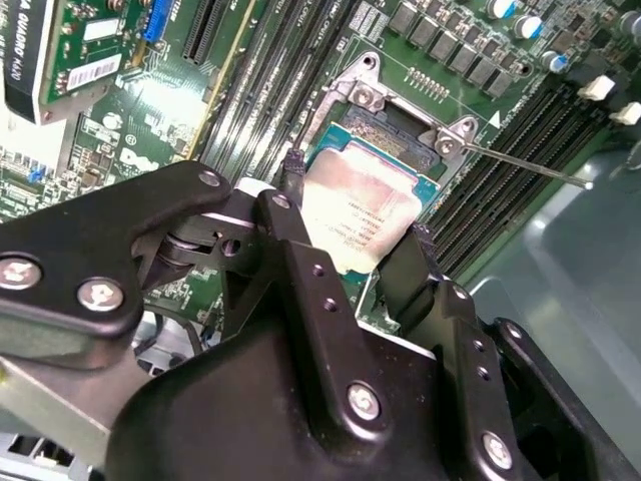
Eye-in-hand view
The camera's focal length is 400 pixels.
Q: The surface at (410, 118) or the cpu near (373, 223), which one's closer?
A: The cpu near (373, 223)
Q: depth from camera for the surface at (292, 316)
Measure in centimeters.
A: 7.6 centimetres
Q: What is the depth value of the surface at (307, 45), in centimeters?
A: 16.9 centimetres
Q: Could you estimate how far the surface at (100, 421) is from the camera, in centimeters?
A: 5.5 centimetres
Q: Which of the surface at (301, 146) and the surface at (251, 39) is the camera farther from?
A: The surface at (301, 146)
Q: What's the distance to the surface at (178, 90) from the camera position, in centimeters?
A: 18.2 centimetres
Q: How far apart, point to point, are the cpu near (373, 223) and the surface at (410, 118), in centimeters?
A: 6.9 centimetres
